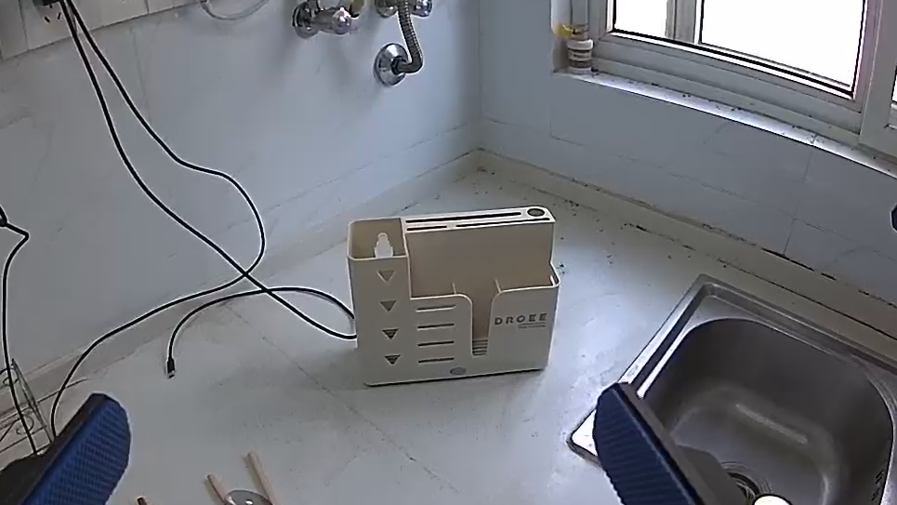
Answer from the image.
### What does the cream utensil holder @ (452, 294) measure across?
Maybe 206 mm.

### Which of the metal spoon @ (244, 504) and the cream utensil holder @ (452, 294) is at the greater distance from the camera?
The cream utensil holder lies farther out.

